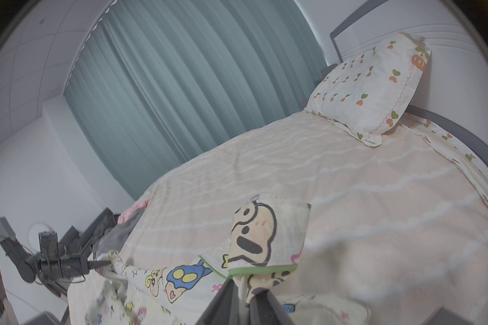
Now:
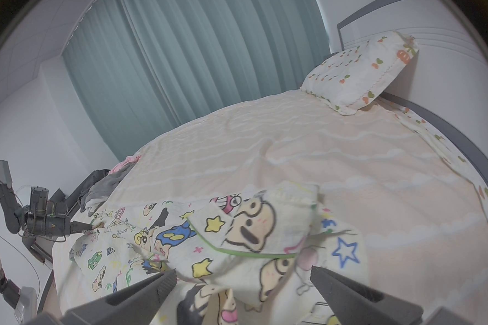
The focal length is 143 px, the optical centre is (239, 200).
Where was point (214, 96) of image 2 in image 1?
[217, 128]
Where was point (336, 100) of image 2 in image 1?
[357, 127]
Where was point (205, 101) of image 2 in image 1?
[209, 133]
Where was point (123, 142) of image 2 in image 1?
[133, 178]
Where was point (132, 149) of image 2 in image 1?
[142, 184]
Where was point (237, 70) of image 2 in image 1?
[237, 98]
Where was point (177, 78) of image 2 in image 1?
[178, 113]
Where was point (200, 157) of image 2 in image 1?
[213, 221]
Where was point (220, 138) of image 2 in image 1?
[231, 189]
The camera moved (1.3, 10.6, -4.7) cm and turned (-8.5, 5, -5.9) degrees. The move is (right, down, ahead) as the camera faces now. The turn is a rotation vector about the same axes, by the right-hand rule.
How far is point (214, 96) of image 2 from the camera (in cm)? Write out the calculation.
Same point in image 1: (217, 128)
Lens distortion: too large to triangulate
Depth ≈ 125.0 cm
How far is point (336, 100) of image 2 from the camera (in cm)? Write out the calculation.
Same point in image 1: (357, 127)
Lens distortion: too large to triangulate
Depth ≈ 34.2 cm
